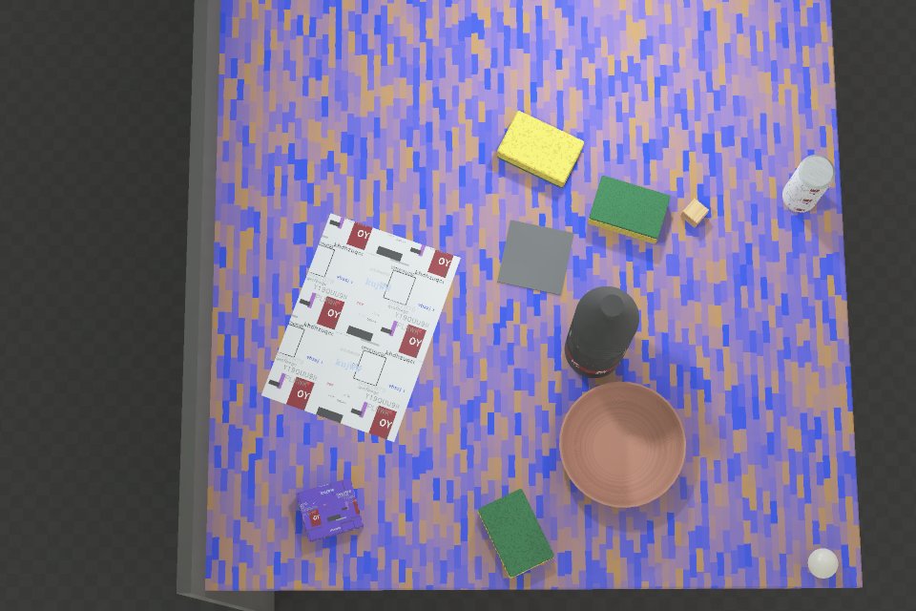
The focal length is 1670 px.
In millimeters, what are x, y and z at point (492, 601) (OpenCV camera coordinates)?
(69, 589, 3325)

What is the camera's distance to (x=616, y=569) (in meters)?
2.434

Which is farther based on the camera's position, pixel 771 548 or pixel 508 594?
pixel 508 594

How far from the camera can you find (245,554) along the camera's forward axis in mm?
2440

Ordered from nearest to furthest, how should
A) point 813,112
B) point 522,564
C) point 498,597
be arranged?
point 522,564 < point 813,112 < point 498,597

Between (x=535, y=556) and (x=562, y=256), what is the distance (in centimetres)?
45.4

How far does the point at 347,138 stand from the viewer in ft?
8.440

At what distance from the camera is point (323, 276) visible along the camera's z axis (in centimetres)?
252.7

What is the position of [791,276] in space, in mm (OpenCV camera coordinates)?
(503, -44, 2525)

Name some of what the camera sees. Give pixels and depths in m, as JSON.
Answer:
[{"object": "sponge", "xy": [629, 209], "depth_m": 2.510}]

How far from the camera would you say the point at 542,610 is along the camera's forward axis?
3321 mm

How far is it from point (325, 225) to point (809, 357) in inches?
29.68

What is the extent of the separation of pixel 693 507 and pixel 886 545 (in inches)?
41.22

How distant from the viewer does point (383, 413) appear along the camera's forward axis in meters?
2.482

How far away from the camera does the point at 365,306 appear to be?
8.257 feet

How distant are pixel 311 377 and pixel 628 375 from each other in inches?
18.58

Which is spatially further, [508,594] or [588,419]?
[508,594]

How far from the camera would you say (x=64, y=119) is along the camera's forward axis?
3538 millimetres
